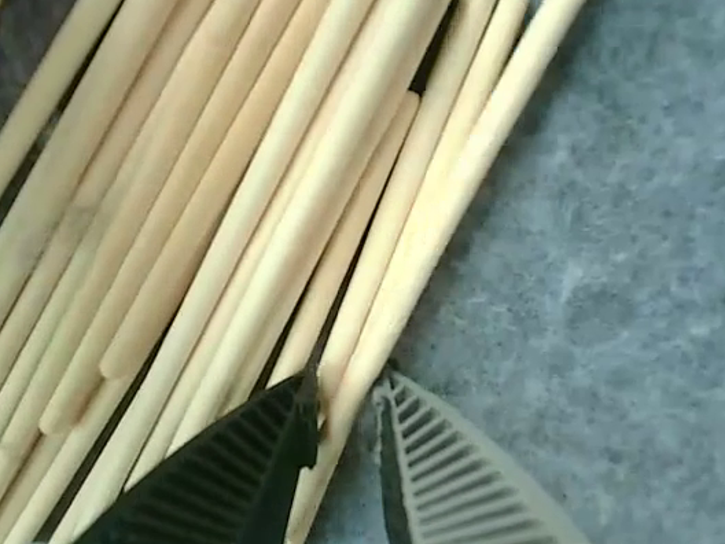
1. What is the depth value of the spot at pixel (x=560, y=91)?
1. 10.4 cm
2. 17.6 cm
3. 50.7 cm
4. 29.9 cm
1
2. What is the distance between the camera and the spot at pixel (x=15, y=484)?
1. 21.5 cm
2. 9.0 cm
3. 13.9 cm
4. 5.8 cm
3
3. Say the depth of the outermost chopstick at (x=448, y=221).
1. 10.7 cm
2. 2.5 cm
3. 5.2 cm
1
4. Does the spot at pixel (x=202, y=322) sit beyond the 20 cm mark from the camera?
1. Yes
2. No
2
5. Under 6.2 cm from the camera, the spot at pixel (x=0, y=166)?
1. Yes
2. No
2
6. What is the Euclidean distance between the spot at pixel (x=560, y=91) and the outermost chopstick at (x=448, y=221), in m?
0.028 m
